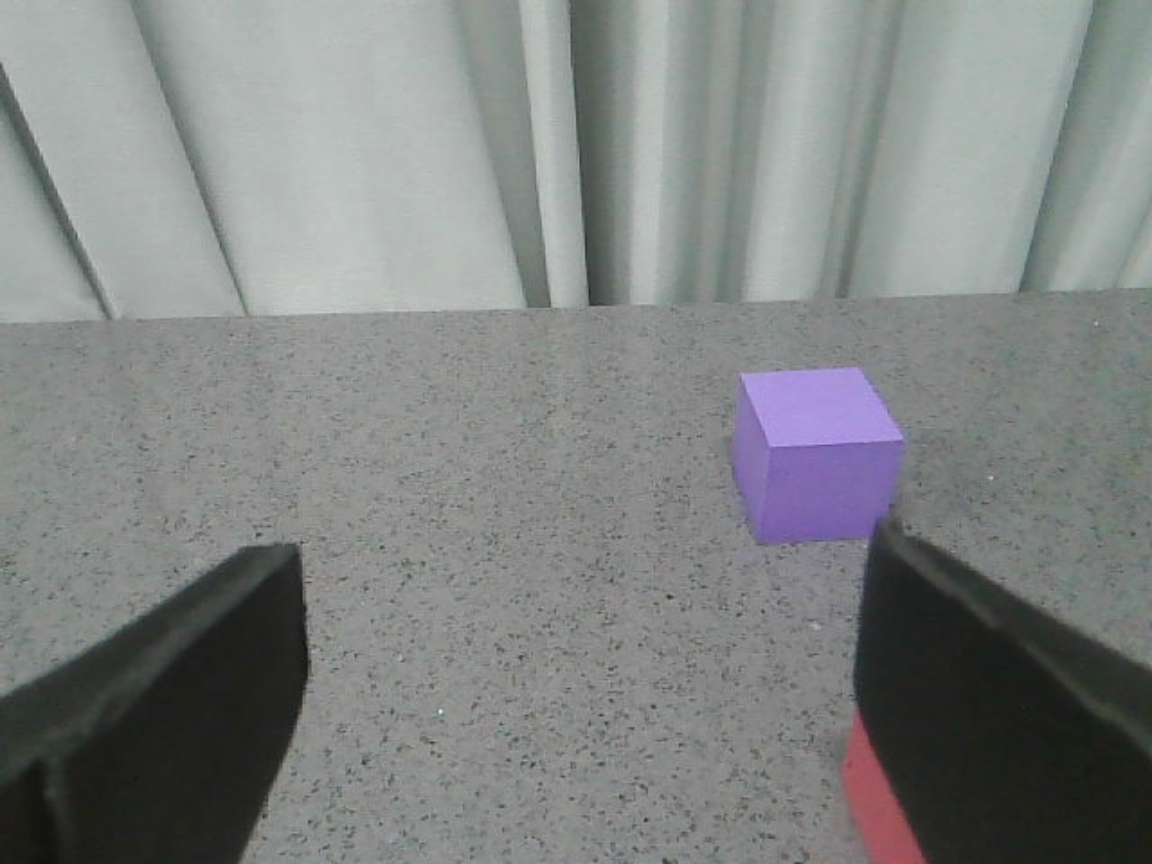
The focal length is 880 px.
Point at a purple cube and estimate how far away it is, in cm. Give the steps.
Pixel: (818, 441)
Edge pixels: (813, 369), (822, 538)
Span in pixels = sqrt((822 - 813)^2 + (538 - 369)^2) = 169 px
Physical span ≈ 8.2 cm
Distance = focal length * physical span / span in pixels = 880 * 8.2 / 169 = 42.7 cm
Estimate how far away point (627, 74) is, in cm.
56.6
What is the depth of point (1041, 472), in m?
0.464
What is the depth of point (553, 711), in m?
0.352
